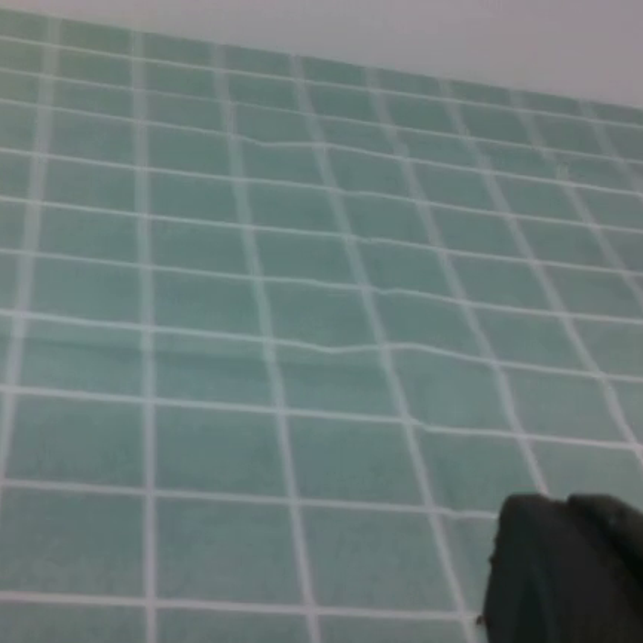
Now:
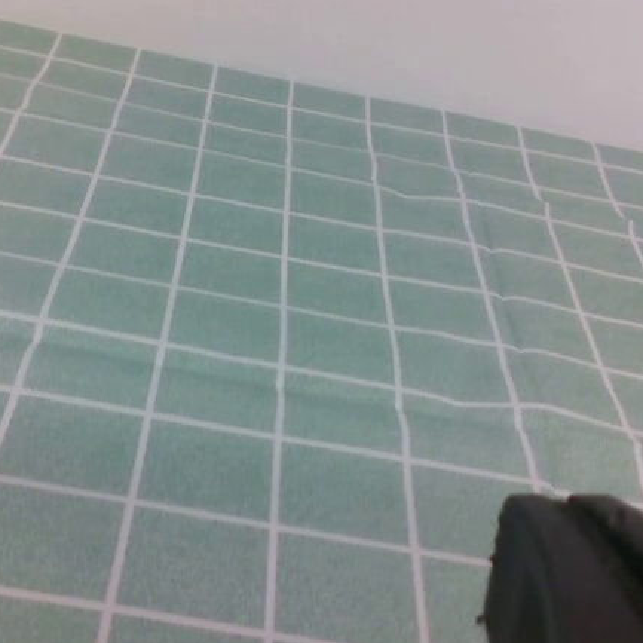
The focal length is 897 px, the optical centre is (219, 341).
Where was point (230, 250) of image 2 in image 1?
[86, 210]
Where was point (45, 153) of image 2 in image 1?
out of view
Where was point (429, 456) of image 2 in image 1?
[303, 405]
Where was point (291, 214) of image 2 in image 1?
[147, 170]
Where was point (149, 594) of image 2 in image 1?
[20, 579]
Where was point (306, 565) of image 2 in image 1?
[185, 528]
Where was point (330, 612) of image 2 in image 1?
[212, 574]
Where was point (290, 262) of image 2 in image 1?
[149, 219]
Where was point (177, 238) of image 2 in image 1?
[25, 202]
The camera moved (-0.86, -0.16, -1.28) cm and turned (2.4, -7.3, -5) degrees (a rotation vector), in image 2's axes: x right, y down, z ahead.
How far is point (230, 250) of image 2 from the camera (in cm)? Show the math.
Match in image 1: (86, 210)
Lens distortion: small
Corrected for the turn = (86, 210) rotated by (-2.4, 7.3, 5) degrees = (212, 243)
Shift in x = 212 − 230 = -18 px
Pixels from centre = 212 − 219 = -7 px
Depth = (focal length × move right − pixels from centre × move ahead) / shift = (897 × (-0.86) − (-7) × (-1.28)) / (-18) = (-771.42 − 8.96) / (-18) = -780.38 / (-18) = 43.4 cm
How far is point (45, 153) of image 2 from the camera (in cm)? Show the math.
Match in image 1: out of view, so can't triangulate
Estimated depth ≈ 49.0 cm
